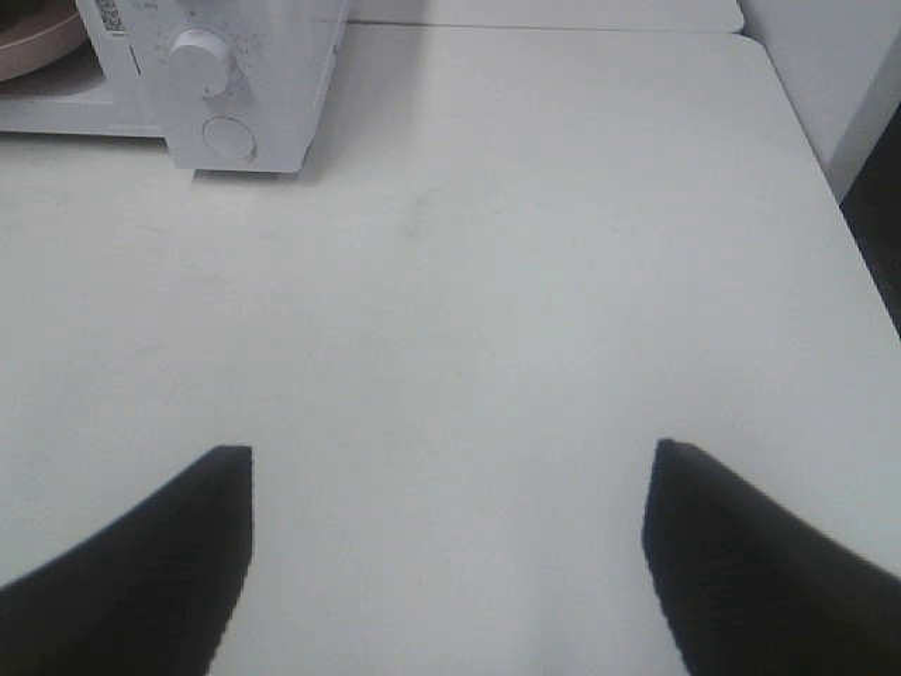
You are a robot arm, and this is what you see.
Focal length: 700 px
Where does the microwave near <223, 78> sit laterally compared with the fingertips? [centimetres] left by 13.4 cm
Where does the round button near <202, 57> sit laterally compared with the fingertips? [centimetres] left by 14.3 cm
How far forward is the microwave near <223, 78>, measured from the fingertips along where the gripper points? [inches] 14.4 in
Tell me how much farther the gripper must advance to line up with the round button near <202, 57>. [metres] 0.357 m
